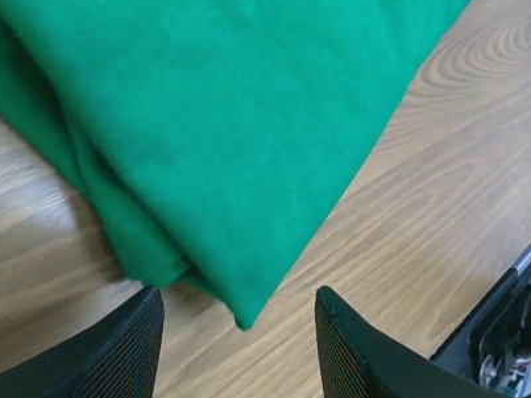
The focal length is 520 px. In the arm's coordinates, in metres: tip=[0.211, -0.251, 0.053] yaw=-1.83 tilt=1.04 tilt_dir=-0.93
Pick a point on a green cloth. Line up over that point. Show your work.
Green cloth: at (208, 69)
Going straight down, the gripper lands at: (178, 284)
Gap right in the image ≈ 0.000 m
Gap up in the image ≈ 0.066 m
Image right, in the arm's axes = (cos(yaw), sin(yaw)) = (cos(-1.83), sin(-1.83)) = (-0.256, -0.967)
Image up, in the arm's axes = (-sin(yaw), cos(yaw)) = (0.967, -0.256)
Move = gap right × image right + gap up × image up = 0.000 × (-0.256, -0.967) + 0.066 × (0.967, -0.256) = (0.064, -0.017) m
New position = tip + move = (0.211, -0.251) + (0.064, -0.017) = (0.275, -0.268) m
Length of the move = √(0.064² + (-0.017)²) = 0.066 m
Lined up to begin with (within 0.02 m)? 0.066 ≥ 0.02, so no
